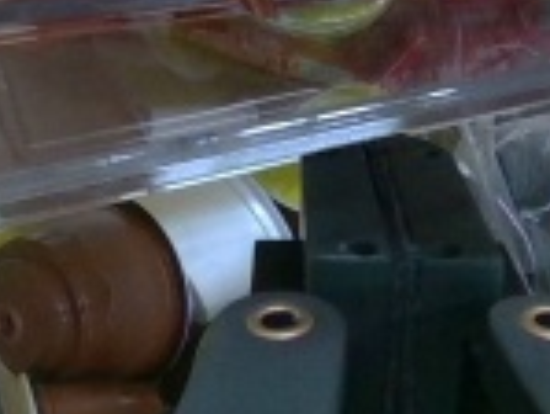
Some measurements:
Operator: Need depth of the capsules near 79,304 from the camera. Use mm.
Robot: From the lens, the capsules near 79,304 are about 188 mm away.
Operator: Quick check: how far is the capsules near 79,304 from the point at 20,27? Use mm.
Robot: The segment joining the capsules near 79,304 and the point at 20,27 has a length of 122 mm.
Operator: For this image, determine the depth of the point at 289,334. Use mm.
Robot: The camera's distance to the point at 289,334 comes out to 76 mm.
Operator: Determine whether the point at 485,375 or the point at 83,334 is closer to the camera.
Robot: Checking the point at 485,375 against the point at 83,334, the one with less depth is the point at 485,375.
